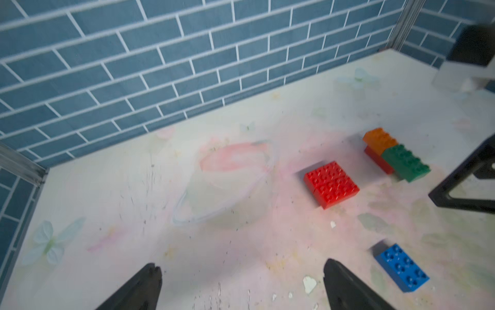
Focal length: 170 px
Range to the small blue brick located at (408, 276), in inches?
About 9.0 inches
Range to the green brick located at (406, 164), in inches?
About 11.6 inches
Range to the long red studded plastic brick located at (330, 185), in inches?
About 11.8 inches
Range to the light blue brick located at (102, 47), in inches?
About 14.0 inches
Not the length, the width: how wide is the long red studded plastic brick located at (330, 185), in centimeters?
About 6.7 centimeters
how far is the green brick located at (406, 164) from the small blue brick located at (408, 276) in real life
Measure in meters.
About 0.164 meters
